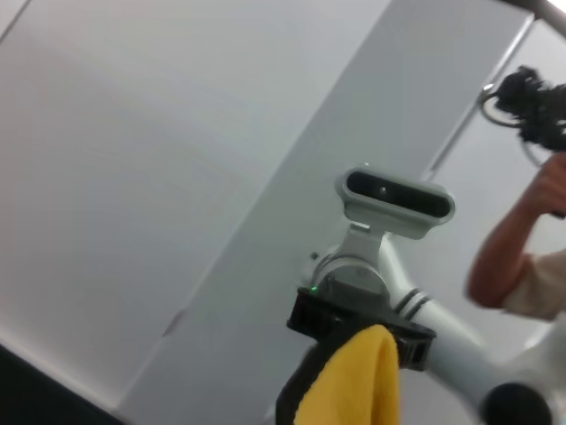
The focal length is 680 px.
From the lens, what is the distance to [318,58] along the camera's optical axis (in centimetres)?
93.6

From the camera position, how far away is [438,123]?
3.249 ft

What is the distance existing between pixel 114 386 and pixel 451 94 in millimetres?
620

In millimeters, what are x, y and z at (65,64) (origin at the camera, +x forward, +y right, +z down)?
(910, -289, -197)

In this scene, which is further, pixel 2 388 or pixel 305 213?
pixel 305 213

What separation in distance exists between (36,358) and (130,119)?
13.35 inches

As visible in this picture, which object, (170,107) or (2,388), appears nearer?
(2,388)

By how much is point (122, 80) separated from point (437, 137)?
17.58 inches

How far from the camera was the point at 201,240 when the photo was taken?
3.065 feet

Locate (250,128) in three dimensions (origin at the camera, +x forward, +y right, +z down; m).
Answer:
(0.936, -0.044, -0.115)

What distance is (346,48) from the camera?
94.1 centimetres

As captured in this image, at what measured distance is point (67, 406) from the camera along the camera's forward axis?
79.5 centimetres

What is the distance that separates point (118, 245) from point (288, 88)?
1.034 ft

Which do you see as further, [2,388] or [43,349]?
[43,349]

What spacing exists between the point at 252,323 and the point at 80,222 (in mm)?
274

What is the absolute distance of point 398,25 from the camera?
975mm

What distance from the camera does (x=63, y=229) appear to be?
2.997 feet

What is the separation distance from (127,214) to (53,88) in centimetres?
19.4

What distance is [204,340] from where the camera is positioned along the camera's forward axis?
0.941 metres

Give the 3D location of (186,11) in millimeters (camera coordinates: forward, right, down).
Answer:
(916, -128, -266)

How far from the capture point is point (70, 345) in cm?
90.9
